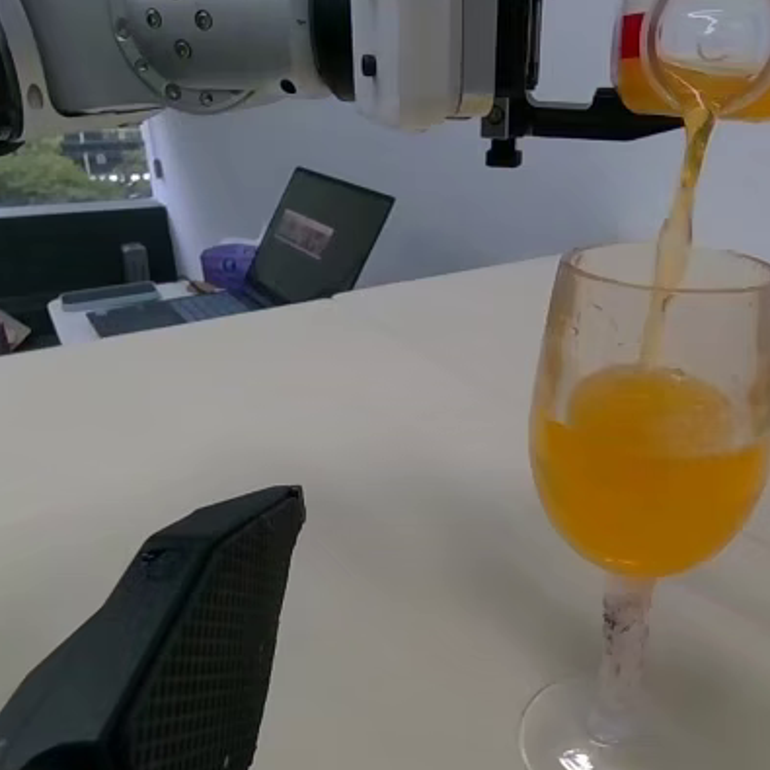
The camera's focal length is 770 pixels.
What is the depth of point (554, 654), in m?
0.315
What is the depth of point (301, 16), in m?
0.247
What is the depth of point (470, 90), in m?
0.221
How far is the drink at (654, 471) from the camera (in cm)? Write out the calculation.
Actual span ≈ 6.6 cm
Edge pixels: (535, 471), (767, 471)
Span in the image = 767 − 535 = 232 px
Distance = focal length × actual span ÷ span in the image = 770 × 6.6 ÷ 232 = 21.9 cm
